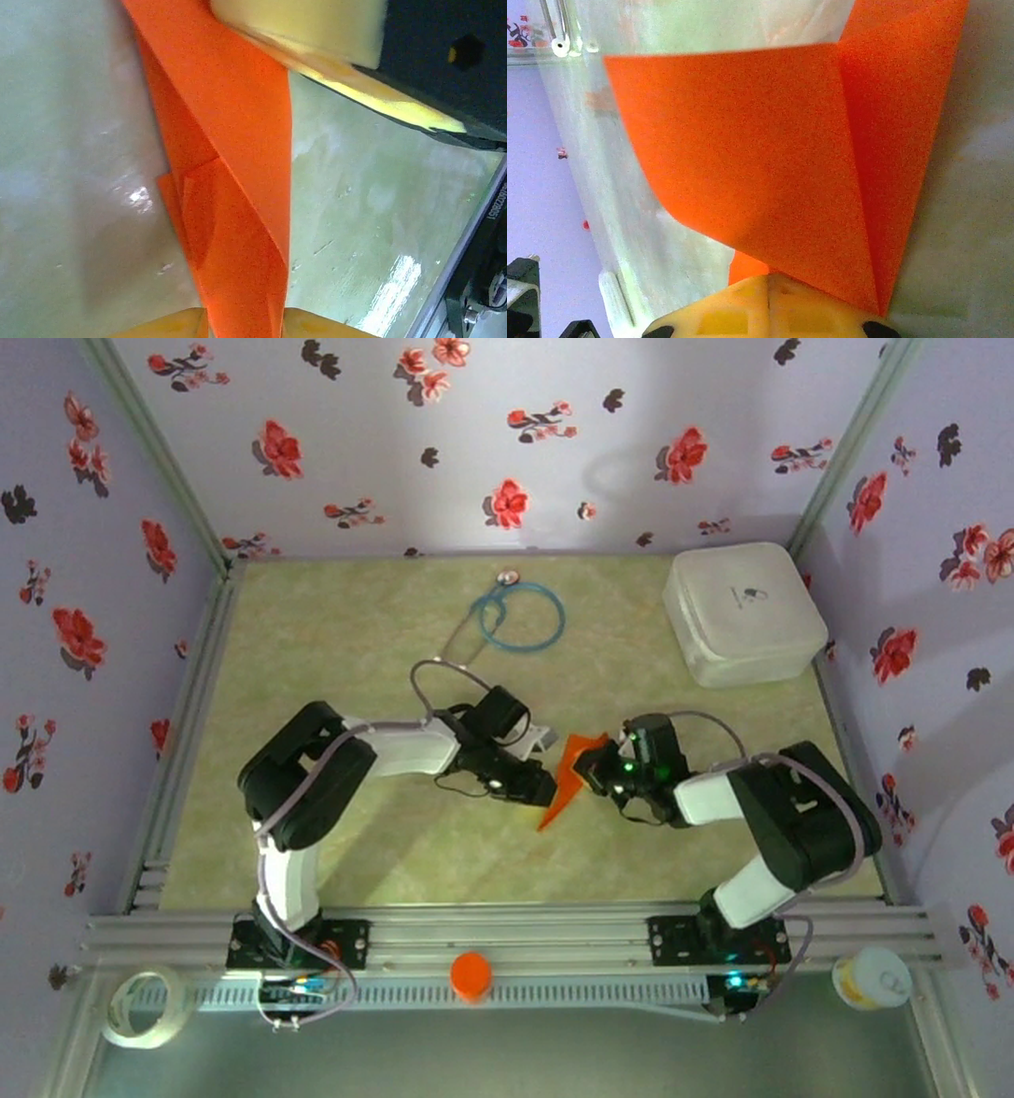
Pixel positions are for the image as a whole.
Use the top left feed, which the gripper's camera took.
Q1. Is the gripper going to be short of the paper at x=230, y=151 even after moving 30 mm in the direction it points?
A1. No

